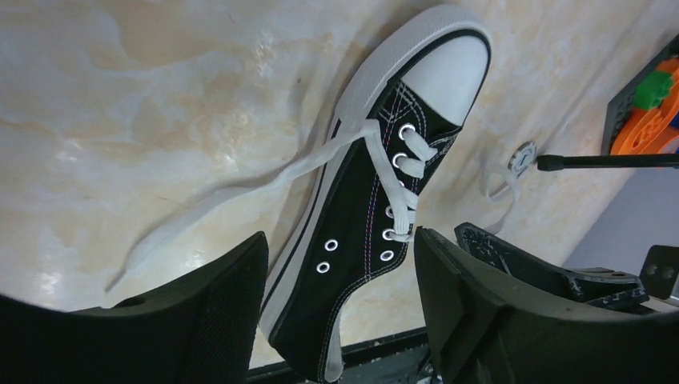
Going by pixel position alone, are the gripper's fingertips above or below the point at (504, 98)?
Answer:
Below
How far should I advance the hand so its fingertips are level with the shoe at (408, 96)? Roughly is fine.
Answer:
73 mm
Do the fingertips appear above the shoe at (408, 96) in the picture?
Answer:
No
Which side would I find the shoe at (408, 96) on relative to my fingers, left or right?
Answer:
Right
